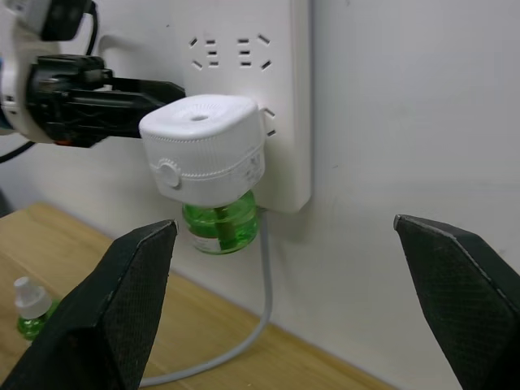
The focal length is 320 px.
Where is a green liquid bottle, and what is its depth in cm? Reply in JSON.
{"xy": [220, 227], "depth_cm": 17.5}
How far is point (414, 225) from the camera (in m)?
0.09
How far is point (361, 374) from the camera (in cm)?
31.2
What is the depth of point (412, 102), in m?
0.17
